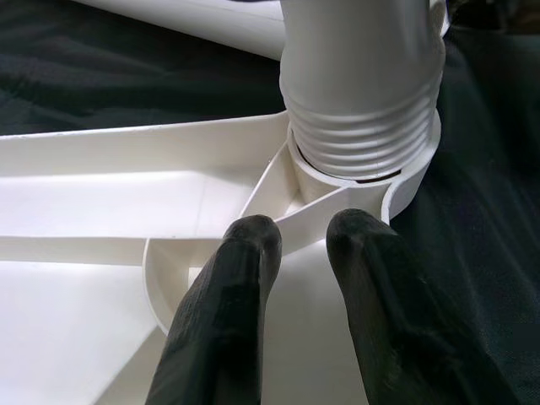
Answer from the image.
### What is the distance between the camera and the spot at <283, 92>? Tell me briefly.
Approximately 4.6 inches.

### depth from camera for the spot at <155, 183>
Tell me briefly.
The spot at <155, 183> sits about 7.8 inches away.

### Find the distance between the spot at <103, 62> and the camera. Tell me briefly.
The spot at <103, 62> sits about 10.3 inches away.

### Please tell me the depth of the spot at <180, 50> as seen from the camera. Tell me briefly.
Roughly 9.7 inches.

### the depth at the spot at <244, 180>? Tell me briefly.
Depth: 7.3 inches.

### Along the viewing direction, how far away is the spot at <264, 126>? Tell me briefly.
Looks like 6.4 inches.

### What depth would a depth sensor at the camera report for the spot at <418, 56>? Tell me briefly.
It's roughly 3.7 inches from the lens.

